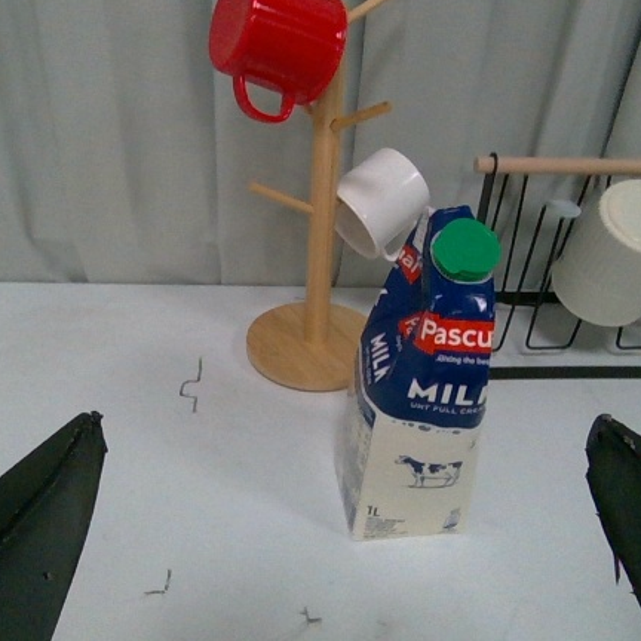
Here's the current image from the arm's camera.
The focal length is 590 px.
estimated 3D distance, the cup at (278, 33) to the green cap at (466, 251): 7.2 inches.
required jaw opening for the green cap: 1.2 inches.
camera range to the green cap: 11.0 inches.
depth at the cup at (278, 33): 14.1 inches.
